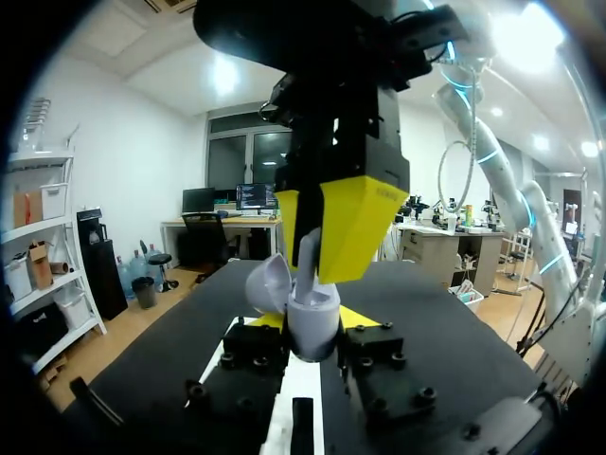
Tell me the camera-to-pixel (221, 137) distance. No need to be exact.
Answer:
2.9m
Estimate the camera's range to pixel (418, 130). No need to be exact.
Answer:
2.5m
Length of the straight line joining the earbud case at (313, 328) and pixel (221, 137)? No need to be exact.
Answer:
3.6m
